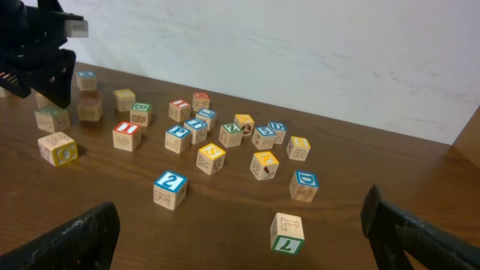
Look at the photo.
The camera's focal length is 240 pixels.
I need to center on the yellow-faced cube at (264, 167). Shift left or right?
That's right.
Would the yellow-faced cube at (264, 167) remain out ahead of the end effector after it moves 530 mm forward?
no
